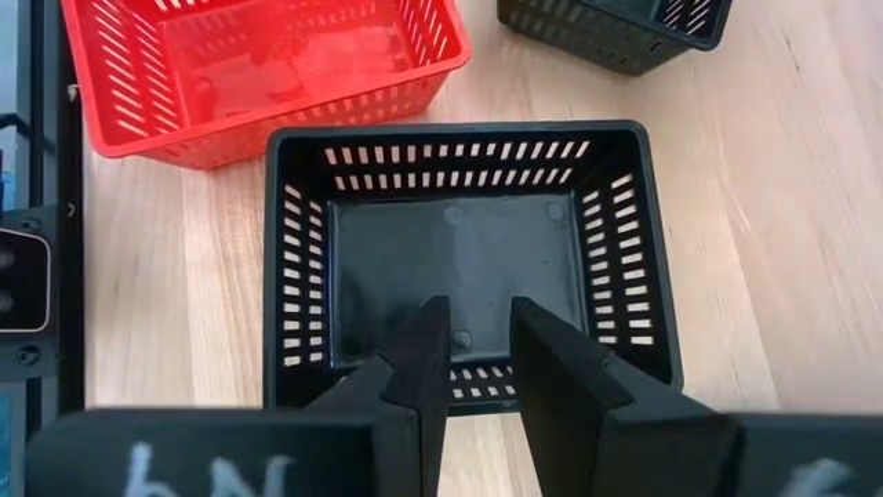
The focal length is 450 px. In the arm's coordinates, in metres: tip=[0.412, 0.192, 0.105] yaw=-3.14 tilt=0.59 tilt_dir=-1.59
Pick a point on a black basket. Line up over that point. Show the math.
Black basket: pixel (483, 214)
Where the gripper would land: (459, 340)
Offset right in the image ~ 0.012 m
Offset up in the image ~ 0.064 m
Image right, in the arm's axes = (cos(yaw), sin(yaw)) = (cos(-3.14), sin(-3.14)) = (-1.000, -0.002)
Image up, in the arm's axes = (-sin(yaw), cos(yaw)) = (0.002, -1.000)
Move = offset right * image right + offset up * image up = 0.012 * (-1.000, -0.002) + 0.064 * (0.002, -1.000) = (-0.012, -0.064) m
New position = tip + move = (0.412, 0.192) + (-0.012, -0.064) = (0.400, 0.128) m
Distance to move = sqrt((-0.012)**2 + (-0.064)**2) = 0.065 m
Lined up before the move (within 0.02 m)? 0.065 >= 0.02, so no
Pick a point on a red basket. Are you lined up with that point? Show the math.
Red basket: pixel (207, 73)
Where the gripper would land: (459, 340)
Offset right in the image ~ -0.136 m
Offset up in the image ~ 0.138 m
Image right, in the arm's axes = (cos(yaw), sin(yaw)) = (cos(-3.14), sin(-3.14)) = (-1.000, -0.002)
Image up, in the arm's axes = (-sin(yaw), cos(yaw)) = (0.002, -1.000)
Move = offset right * image right + offset up * image up = -0.136 * (-1.000, -0.002) + 0.138 * (0.002, -1.000) = (0.136, -0.138) m
New position = tip + move = (0.412, 0.192) + (0.136, -0.138) = (0.548, 0.054) m
Distance to move = sqrt(0.136**2 + (-0.138)**2) = 0.194 m
Lined up (within 0.02 m)? 0.194 >= 0.02, so no
